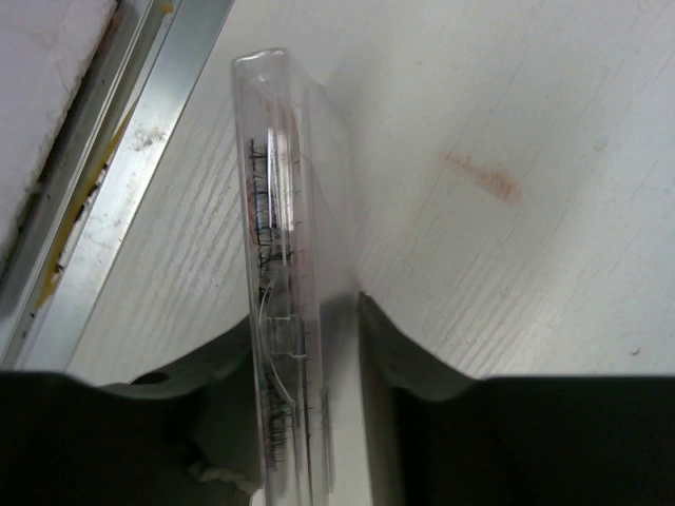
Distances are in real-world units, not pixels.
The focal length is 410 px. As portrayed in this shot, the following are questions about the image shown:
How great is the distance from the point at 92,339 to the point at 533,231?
0.546 feet

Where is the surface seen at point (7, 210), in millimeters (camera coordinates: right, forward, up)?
(-116, 144, 17)

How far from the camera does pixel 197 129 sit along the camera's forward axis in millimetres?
140

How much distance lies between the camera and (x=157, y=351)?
154mm

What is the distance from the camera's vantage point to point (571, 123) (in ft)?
0.460

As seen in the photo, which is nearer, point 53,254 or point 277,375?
point 277,375

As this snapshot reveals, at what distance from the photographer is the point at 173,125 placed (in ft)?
0.476

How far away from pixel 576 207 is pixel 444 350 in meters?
0.070

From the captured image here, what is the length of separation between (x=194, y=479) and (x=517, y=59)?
0.492 ft

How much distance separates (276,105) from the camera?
0.379 feet

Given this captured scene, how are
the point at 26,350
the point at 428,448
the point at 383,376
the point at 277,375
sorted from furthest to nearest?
1. the point at 26,350
2. the point at 277,375
3. the point at 383,376
4. the point at 428,448

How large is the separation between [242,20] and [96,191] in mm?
79

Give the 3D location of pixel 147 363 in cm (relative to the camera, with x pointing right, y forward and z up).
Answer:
(-7.2, 15.5, -3.9)

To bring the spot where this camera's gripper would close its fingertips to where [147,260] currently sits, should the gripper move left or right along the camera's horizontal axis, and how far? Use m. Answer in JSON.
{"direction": "left", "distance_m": 0.062}

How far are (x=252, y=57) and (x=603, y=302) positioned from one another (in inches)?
5.94

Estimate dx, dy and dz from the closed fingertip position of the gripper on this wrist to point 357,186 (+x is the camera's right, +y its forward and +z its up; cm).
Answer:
(1.3, -0.6, 4.2)

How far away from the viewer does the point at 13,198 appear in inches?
5.63

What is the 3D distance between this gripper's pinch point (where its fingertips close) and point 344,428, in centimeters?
5.1

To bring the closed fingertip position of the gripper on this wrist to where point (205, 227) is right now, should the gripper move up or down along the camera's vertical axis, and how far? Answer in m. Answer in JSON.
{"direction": "up", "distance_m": 0.028}

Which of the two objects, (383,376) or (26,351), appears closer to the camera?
(383,376)

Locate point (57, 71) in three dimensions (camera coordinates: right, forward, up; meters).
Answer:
(-0.094, 0.137, 0.063)

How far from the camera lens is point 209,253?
14.8 centimetres

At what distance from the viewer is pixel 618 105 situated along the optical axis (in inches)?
5.49

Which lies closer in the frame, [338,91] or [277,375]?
[277,375]

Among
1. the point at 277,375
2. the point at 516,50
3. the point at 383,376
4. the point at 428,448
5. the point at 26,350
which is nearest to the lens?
the point at 428,448

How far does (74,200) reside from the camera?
14.9 cm
